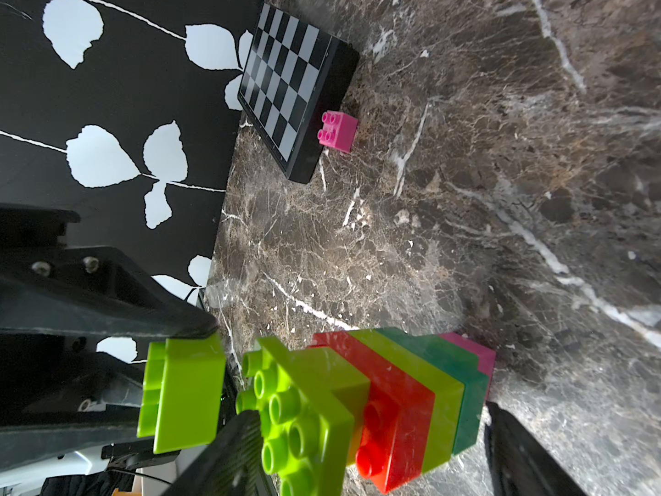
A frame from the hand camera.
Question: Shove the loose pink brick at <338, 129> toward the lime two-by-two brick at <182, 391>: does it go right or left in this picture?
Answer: left

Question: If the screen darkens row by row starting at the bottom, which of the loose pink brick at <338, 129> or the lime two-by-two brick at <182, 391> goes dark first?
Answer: the lime two-by-two brick

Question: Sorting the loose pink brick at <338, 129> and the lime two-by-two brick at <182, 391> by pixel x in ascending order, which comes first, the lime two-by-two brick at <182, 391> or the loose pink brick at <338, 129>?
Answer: the lime two-by-two brick

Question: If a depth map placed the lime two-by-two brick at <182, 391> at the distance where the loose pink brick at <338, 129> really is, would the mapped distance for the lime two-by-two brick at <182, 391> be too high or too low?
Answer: too high

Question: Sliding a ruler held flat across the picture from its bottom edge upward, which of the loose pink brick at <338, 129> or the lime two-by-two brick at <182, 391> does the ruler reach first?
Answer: the lime two-by-two brick

